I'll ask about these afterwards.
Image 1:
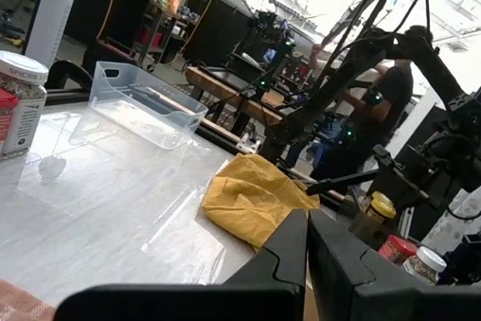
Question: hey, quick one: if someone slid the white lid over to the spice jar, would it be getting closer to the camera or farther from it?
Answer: closer

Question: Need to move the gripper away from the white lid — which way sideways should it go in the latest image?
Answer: left

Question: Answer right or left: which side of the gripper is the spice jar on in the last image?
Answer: left

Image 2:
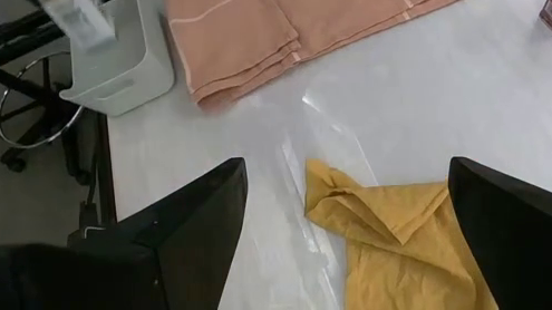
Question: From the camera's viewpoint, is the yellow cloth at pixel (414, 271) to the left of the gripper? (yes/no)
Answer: no

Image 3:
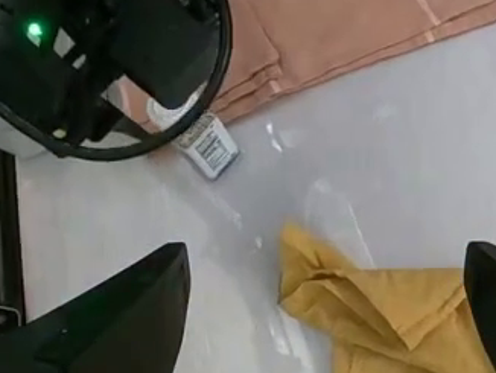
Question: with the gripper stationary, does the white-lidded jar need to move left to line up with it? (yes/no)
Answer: no

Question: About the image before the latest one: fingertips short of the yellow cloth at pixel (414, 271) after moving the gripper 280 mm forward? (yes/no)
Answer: no

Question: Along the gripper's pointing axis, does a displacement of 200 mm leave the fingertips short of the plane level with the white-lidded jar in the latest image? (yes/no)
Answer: yes

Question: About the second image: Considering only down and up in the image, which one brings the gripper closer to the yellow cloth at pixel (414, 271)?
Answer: down

